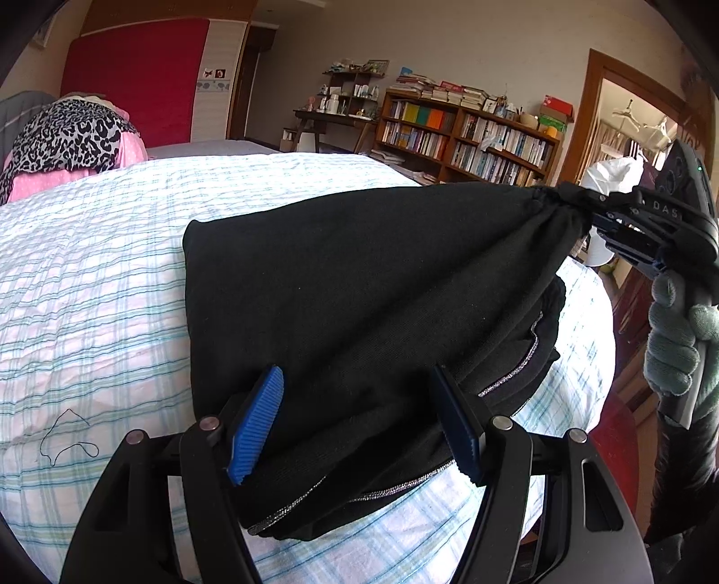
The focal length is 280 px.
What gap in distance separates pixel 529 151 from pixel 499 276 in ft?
6.611

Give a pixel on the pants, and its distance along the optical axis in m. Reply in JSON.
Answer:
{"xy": [360, 288], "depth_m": 0.149}

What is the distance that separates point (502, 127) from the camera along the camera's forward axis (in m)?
1.550

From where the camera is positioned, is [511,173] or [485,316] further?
[511,173]

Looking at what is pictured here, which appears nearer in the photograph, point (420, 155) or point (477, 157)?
point (477, 157)

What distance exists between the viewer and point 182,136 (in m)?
2.379

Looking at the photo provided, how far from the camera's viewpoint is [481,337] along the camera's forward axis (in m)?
0.126

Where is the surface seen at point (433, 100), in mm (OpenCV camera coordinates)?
(635, -1605, 1794)

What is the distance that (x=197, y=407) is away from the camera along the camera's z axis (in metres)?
0.106

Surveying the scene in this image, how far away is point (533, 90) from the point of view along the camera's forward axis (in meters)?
1.280

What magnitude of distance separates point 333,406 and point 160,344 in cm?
14.3

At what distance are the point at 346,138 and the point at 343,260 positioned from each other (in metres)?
3.259

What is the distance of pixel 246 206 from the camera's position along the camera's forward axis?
0.397m

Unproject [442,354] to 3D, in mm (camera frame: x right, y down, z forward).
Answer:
(41, 28, 124)

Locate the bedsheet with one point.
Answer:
[90,288]

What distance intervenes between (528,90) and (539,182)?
2.476ft

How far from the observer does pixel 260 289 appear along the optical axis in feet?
0.505

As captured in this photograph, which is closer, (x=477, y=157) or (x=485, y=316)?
(x=485, y=316)

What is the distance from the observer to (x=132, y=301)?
18.5 cm
